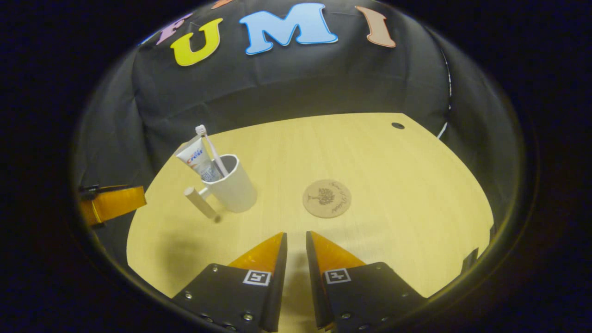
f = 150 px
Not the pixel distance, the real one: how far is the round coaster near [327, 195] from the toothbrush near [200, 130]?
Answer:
10.2 in
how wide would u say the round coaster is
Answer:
3.6 in
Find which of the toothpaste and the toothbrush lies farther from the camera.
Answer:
The toothbrush
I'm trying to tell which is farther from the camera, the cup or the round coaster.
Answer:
The round coaster
